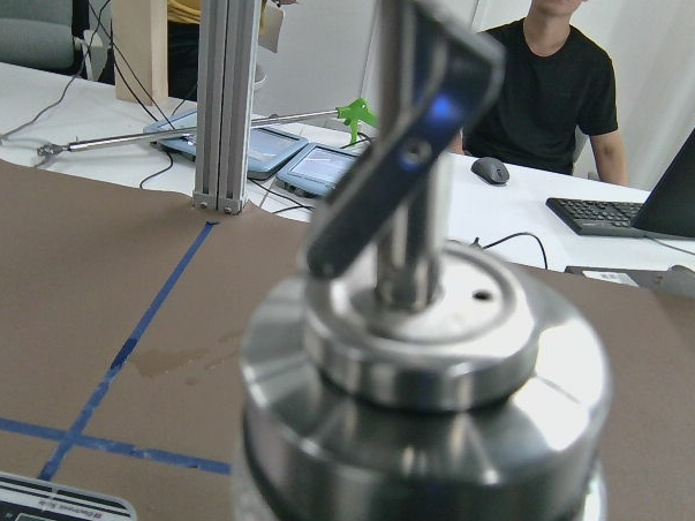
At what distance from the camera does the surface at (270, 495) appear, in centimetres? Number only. 12.6
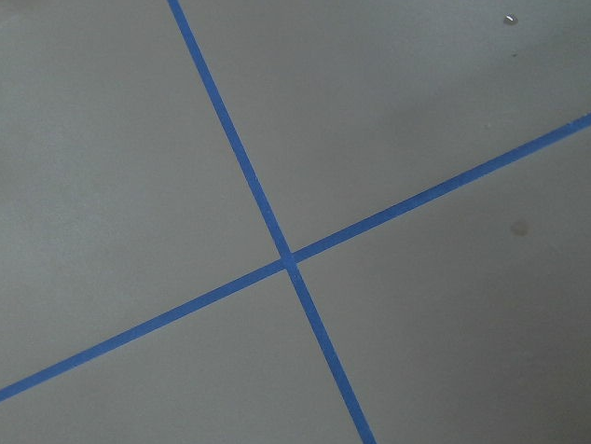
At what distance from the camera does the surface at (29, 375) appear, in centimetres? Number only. 39.8
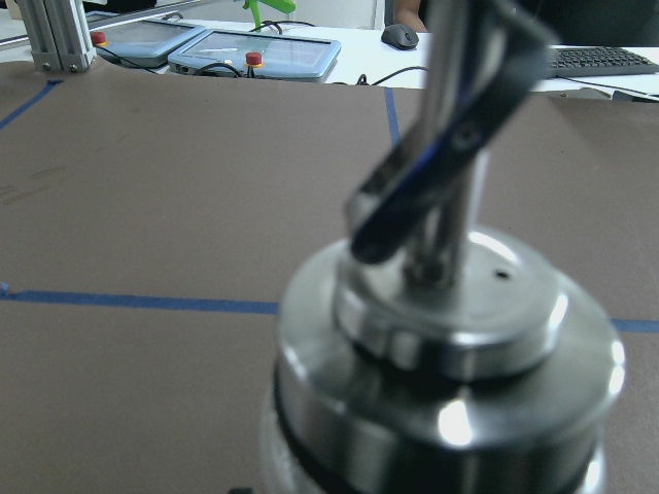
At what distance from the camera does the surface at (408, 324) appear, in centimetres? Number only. 12.2
